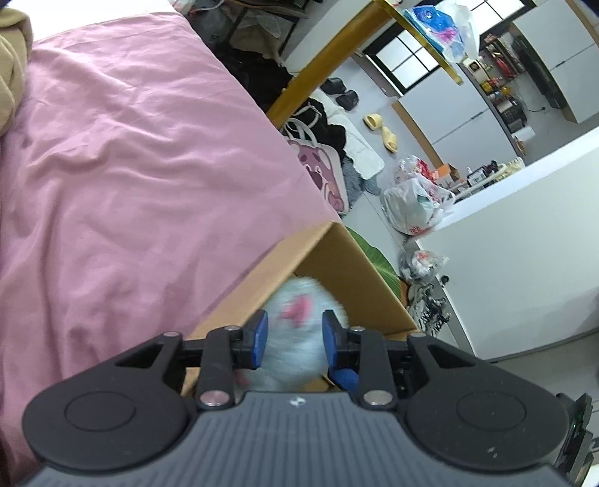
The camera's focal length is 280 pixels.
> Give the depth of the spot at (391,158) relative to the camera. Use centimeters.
roughly 159.8 centimeters
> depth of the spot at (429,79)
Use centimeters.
roughly 174.6 centimeters
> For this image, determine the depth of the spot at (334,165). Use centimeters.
roughly 104.6 centimeters
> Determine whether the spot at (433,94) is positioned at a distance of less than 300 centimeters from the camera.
yes
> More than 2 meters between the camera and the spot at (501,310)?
no
